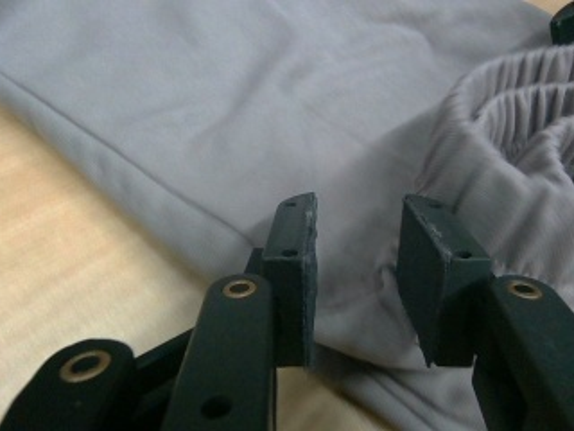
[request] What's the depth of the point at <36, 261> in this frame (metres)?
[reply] about 0.123 metres
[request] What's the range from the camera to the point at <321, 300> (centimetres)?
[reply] about 10.2 centimetres
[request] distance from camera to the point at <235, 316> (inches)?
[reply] about 2.5 inches
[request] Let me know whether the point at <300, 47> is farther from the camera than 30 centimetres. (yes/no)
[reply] no
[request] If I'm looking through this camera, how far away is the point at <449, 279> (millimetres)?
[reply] about 71 millimetres
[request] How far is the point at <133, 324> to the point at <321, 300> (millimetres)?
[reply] about 56 millimetres
